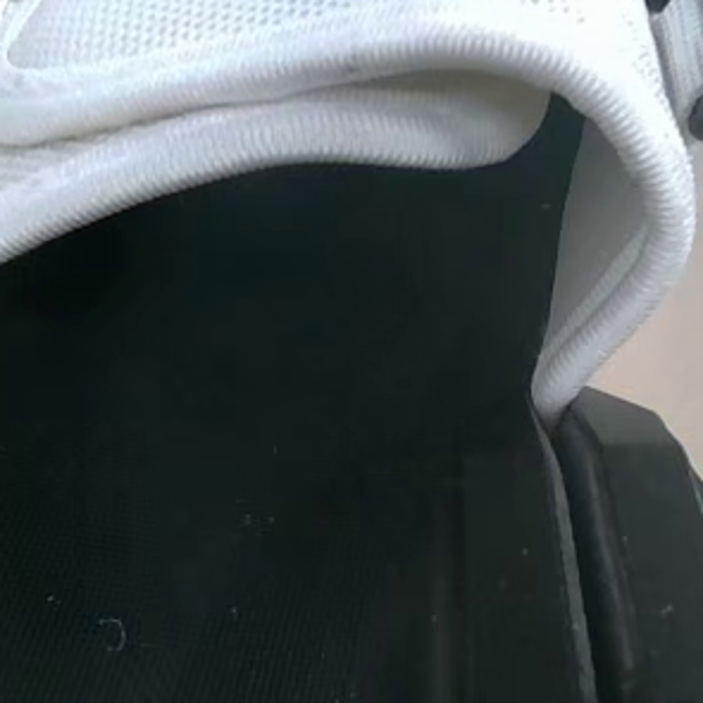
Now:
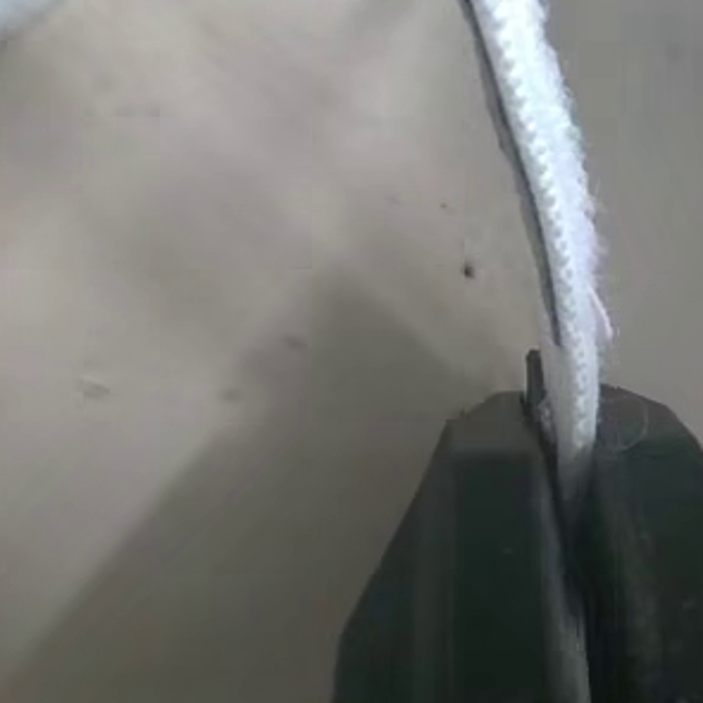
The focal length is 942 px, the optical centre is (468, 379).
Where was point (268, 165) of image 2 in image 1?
out of view
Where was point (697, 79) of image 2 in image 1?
out of view
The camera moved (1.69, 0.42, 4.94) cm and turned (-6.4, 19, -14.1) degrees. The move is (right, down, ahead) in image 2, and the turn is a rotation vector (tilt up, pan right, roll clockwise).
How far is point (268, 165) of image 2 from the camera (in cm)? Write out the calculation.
Match in image 1: out of view, so can't triangulate
Depth ≈ 11.4 cm
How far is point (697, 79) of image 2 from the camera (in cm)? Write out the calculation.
Match in image 1: out of view, so can't triangulate
Depth ≈ 18.2 cm
